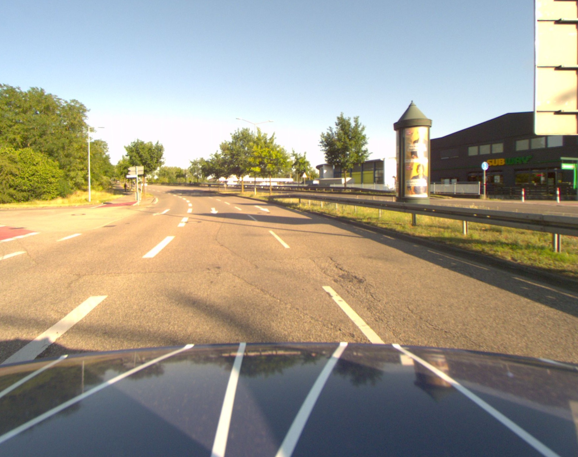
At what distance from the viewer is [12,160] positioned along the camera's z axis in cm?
2515

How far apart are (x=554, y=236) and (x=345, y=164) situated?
1323 inches

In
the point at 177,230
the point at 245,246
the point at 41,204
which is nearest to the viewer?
the point at 245,246

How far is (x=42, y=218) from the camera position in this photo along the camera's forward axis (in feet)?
49.7

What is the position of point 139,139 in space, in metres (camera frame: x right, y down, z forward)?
(-20.34, -11.96, 36.79)

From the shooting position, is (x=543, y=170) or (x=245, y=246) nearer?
(x=245, y=246)

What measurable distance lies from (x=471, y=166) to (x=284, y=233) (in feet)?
110

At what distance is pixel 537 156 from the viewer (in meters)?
31.1

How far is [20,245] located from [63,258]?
295 centimetres

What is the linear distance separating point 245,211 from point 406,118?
10.2m

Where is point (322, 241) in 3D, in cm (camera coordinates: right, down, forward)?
(90, 34, 915)

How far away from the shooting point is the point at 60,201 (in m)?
26.9

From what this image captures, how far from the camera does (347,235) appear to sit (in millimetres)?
10163

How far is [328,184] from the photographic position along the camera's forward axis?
157 feet

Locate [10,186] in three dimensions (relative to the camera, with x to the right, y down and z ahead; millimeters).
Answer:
(-27430, -3887, 25200)

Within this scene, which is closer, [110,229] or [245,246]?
[245,246]

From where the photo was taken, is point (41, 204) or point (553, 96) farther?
point (41, 204)

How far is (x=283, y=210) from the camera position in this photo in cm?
1919

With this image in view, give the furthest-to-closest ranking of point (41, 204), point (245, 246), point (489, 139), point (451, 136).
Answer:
point (451, 136), point (489, 139), point (41, 204), point (245, 246)

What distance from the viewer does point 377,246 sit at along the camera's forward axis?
8.37 m

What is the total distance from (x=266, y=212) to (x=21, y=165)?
87.1 ft

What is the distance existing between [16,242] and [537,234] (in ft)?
43.5

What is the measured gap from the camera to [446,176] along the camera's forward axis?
39.2 metres
